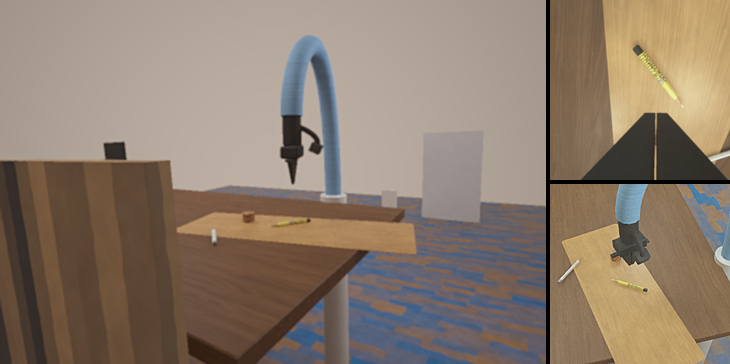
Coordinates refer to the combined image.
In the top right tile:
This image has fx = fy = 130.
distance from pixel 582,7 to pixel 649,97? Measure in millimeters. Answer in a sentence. Pixel 582,7 and pixel 649,97 are 146 millimeters apart.
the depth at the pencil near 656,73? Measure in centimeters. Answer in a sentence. From the viewpoint of this photo, the pencil near 656,73 is 17.9 centimeters away.
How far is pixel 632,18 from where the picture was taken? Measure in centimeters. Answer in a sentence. The distance from the camera to pixel 632,18 is 16.4 centimeters.
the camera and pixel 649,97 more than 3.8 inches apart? Yep
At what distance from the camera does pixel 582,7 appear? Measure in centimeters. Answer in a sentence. The range from the camera to pixel 582,7 is 16.8 centimeters.
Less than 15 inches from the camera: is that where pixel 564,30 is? Yep
